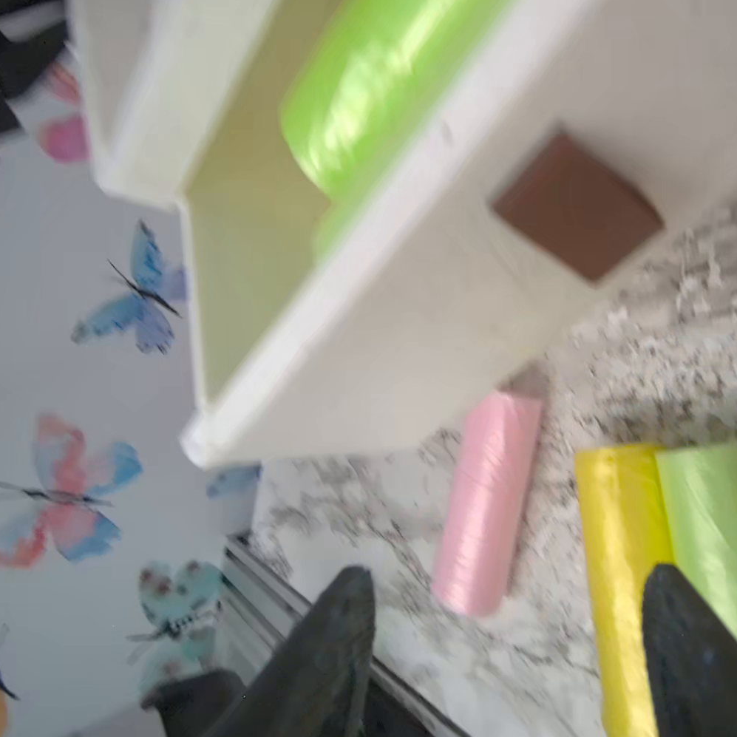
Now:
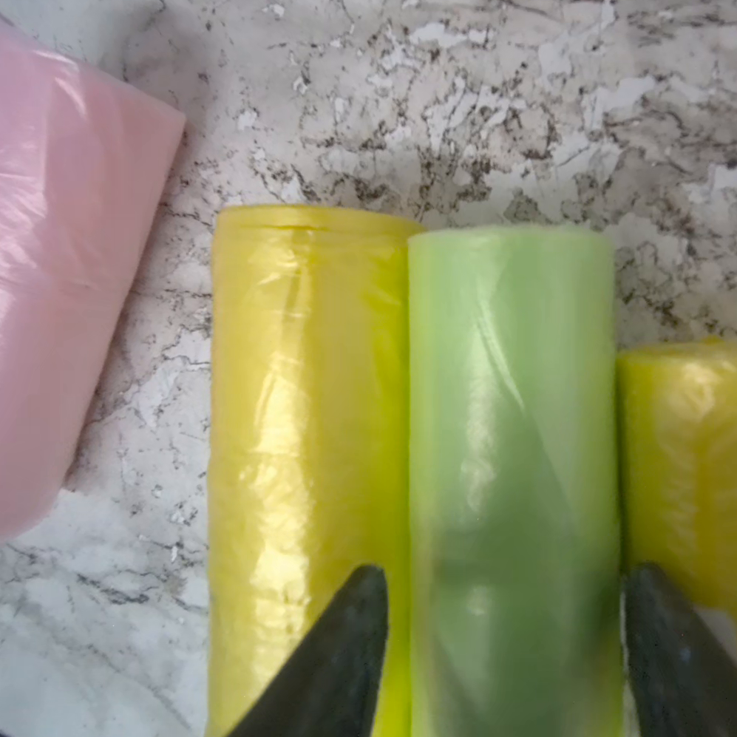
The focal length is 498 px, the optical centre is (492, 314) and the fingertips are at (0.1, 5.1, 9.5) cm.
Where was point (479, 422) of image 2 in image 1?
[697, 534]
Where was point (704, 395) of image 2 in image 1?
out of view
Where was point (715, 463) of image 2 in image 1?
out of view
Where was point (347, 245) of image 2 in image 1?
[630, 461]
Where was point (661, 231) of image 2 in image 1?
out of view
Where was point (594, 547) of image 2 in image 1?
out of view
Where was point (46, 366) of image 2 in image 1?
[502, 526]
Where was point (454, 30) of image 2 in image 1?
[659, 339]
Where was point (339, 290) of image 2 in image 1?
[630, 481]
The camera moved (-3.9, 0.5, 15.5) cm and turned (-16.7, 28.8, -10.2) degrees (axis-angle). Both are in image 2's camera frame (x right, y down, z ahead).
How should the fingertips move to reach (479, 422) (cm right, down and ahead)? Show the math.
Match in image 1: (697, 534)
Lens distortion: small
With the camera's turn undone = (697, 534) rotated by (16.7, -28.8, 10.2) degrees = (406, 375)
Disparity in x = 406 - 479 = -73 px
Pixels from centre = 406 - 492 = -86 px
Depth = (focal length * move right - pixels from centre * move ahead) / disparity = (498 * (-3.9) - (-86) * 15.5) / (-73) = (-1942.2 - (-1333)) / (-73) = -609.2 / (-73) = 8.3 cm
Right of the camera = (x - centre x) * depth / focal length = (479 - 492) * 8.3 / 498 = -0.2 cm
Down from the camera = (y - centre y) * depth / focal length = (422 - 314) * 8.3 / 498 = 1.8 cm
From the fingertips = (right, down, depth) - fingertips = (-0.2, 1.8, 8.3) - (0.1, 5.1, 9.5) = (-0.3, -3.3, -1.2) cm
Between the fingers? no
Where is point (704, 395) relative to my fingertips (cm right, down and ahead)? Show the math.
Match in image 1: out of view, so can't triangulate
Estimated depth ~ 9.0 cm
Right of the camera = (x - centre x) * depth / focal length = (704 - 492) * 9.0 / 498 = 3.8 cm
Down from the camera = (y - centre y) * depth / focal length = (395 - 314) * 9.0 / 498 = 1.5 cm
From the fingertips = (right, down, depth) - fingertips = (3.8, 1.5, 9.0) - (0.1, 5.1, 9.5) = (3.7, -3.6, -0.5) cm
Between the fingers? no
